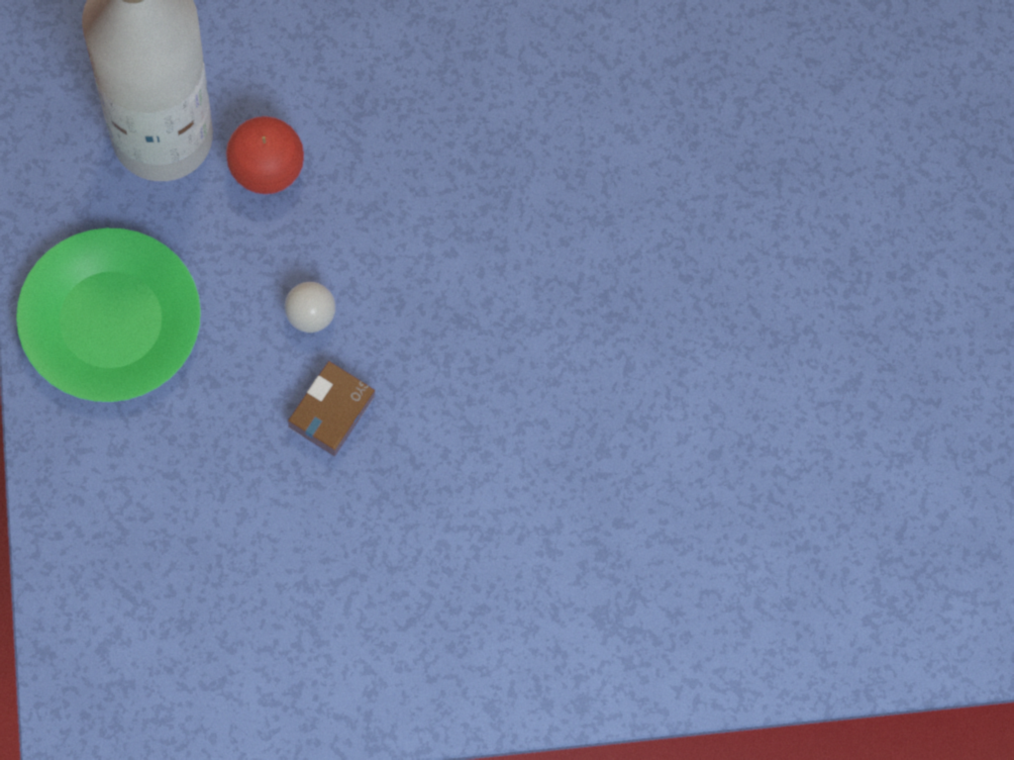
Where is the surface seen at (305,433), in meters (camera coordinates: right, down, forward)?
(-0.168, 0.045, 1.799)

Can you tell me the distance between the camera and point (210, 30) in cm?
190.7

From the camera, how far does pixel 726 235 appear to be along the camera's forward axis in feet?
6.219

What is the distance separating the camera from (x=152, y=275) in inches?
72.21

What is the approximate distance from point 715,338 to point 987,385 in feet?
0.793

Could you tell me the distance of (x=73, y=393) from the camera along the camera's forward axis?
1790 millimetres

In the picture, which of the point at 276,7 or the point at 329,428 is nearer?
the point at 329,428

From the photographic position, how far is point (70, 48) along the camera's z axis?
189.1cm

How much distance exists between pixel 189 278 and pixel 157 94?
7.72 inches

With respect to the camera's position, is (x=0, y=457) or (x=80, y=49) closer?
(x=80, y=49)

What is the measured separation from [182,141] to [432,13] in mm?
275

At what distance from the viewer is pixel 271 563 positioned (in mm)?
1786

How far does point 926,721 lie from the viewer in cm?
266.4

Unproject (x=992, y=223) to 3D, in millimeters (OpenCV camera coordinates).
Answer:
(432, -140, 1919)

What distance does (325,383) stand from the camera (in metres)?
1.804

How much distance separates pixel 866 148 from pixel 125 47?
0.682 meters
